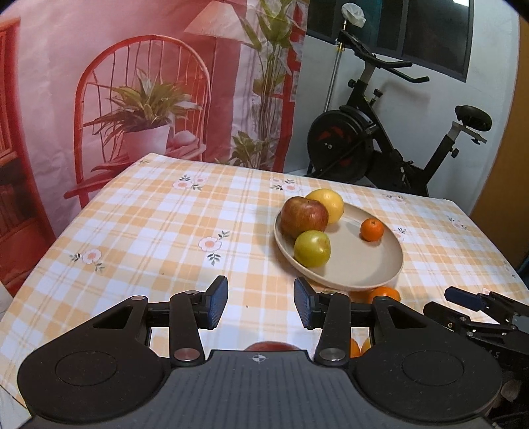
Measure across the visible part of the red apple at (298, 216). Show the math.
Real size ≈ 6.6 cm
Endpoints: (280, 222), (326, 208)
Apparent size = sqrt((326 - 280)^2 + (222 - 208)^2) = 48 px
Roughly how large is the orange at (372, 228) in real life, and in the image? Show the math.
Real size ≈ 3.7 cm
Endpoints: (372, 217), (372, 241)
Apparent size = 241 - 217 = 24 px
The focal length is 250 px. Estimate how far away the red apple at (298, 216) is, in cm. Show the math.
Distance from the camera = focal length * real size / apparent size = 250 * 6.6 / 48 = 34.4 cm
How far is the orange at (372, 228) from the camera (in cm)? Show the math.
Distance from the camera = focal length * real size / apparent size = 250 * 3.7 / 24 = 38.5 cm
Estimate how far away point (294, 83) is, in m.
0.950
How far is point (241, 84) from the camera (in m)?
0.750
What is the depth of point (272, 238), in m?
0.357
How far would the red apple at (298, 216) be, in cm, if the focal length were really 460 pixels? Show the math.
Distance from the camera = focal length * real size / apparent size = 460 * 6.6 / 48 = 63.2 cm
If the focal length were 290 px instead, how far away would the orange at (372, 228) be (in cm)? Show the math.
Distance from the camera = focal length * real size / apparent size = 290 * 3.7 / 24 = 44.7 cm
